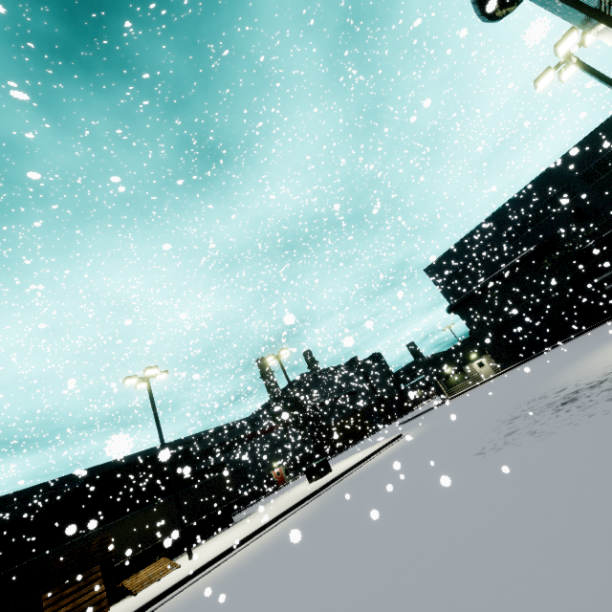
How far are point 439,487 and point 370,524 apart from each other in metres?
1.71

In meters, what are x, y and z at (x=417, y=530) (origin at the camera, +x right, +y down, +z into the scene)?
(1.85, 3.72, 5.07)

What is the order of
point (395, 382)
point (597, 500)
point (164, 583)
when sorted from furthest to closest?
point (395, 382) > point (164, 583) > point (597, 500)

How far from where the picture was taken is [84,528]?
22578 mm

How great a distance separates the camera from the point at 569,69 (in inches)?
493

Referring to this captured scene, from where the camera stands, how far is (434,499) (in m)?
6.06

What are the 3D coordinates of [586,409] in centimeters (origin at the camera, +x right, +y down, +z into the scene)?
(604, 223, 659)

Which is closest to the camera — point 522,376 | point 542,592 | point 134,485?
point 542,592

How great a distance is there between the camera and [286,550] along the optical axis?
8.28 m

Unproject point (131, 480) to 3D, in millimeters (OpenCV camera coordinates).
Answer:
(-14686, 14686, 25750)

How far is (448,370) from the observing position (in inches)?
1506

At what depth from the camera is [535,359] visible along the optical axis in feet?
96.2

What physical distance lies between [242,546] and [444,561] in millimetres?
11356

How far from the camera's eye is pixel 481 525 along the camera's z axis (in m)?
4.10

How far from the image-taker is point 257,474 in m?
43.8

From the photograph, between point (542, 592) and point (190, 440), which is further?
point (190, 440)

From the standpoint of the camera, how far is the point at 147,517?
70.3ft

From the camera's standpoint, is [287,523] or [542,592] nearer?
[542,592]

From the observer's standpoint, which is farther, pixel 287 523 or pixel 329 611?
pixel 287 523

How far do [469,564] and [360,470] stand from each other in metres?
14.5

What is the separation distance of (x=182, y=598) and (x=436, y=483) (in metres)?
8.53

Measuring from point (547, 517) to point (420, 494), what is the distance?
12.6 ft

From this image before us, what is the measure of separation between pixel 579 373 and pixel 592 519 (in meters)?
10.5
